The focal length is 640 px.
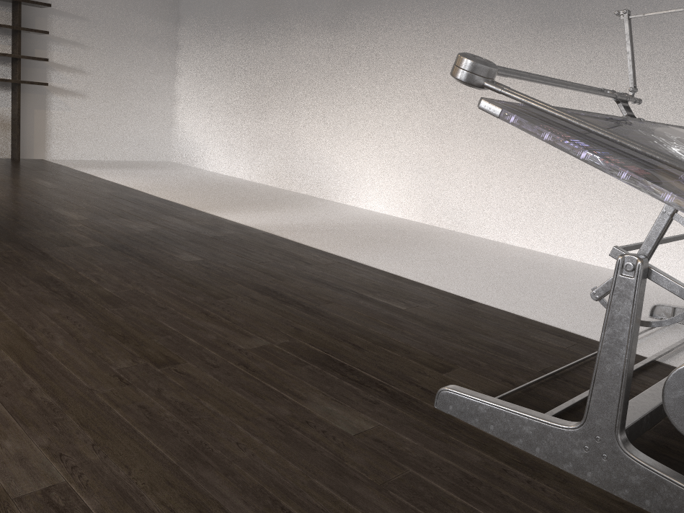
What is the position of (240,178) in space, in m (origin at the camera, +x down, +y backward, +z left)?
(-0.86, -7.02, 1.12)

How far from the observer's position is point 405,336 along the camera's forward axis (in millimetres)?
2517

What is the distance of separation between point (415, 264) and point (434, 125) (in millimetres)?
1737

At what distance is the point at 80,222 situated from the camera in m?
4.00

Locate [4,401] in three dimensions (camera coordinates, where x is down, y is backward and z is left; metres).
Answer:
(0.39, -1.74, 0.90)

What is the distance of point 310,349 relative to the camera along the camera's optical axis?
7.55ft

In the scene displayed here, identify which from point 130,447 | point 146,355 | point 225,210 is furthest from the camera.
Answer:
point 225,210

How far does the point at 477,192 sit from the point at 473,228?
0.94 feet

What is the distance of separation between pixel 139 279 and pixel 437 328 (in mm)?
1355

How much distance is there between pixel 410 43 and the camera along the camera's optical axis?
517 cm

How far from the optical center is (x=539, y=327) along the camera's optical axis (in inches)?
110

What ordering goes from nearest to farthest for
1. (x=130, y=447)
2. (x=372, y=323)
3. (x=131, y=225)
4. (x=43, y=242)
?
(x=130, y=447), (x=372, y=323), (x=43, y=242), (x=131, y=225)

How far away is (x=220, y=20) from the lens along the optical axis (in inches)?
277

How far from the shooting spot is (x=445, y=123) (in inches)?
197

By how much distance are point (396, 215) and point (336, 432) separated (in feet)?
12.6

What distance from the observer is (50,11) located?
6687 millimetres

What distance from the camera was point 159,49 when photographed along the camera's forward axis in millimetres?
7615

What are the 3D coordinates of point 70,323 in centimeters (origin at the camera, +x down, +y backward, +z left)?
(24, -232, 97)

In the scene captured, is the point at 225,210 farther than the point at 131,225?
Yes

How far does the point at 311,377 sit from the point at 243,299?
81 centimetres

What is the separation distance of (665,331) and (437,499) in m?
1.94

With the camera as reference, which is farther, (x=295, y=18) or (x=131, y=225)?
(x=295, y=18)

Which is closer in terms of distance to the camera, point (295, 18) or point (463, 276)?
point (463, 276)
